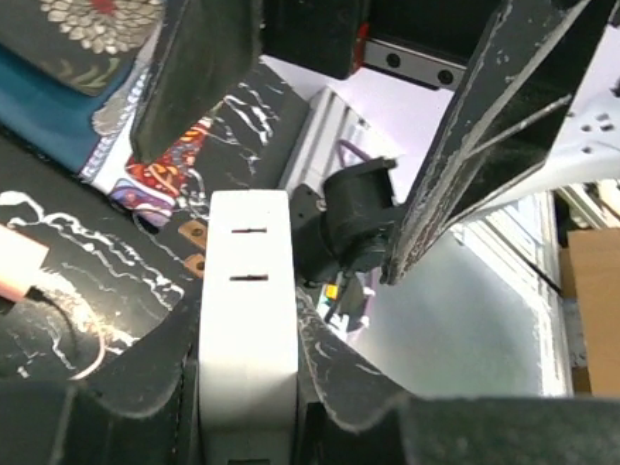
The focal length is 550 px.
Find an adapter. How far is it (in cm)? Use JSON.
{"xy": [247, 250], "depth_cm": 10.9}
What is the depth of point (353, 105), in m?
0.81
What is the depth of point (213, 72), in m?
0.19
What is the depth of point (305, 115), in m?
0.74
